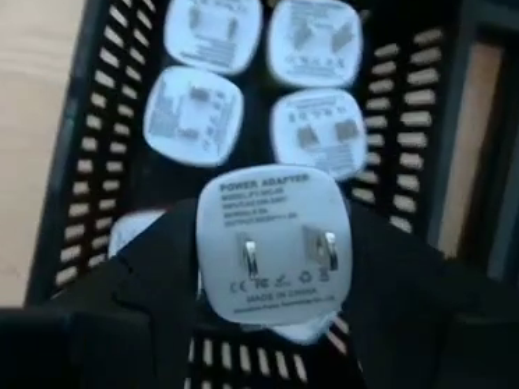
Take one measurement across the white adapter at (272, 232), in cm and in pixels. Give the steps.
True size ≈ 3.2 cm
Endpoints: (266, 164), (281, 325)
Size in pixels = √((281 - 266)² + (325 - 164)²) = 162 px
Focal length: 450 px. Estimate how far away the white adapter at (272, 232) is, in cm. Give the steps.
Depth = focal length · true size / size in pixels = 450 · 3.2 / 162 = 8.9 cm
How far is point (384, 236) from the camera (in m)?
0.08
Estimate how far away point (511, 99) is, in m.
0.17
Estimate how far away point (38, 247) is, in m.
0.13
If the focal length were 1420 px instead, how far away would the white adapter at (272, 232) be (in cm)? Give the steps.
Depth = focal length · true size / size in pixels = 1420 · 3.2 / 162 = 28.0 cm
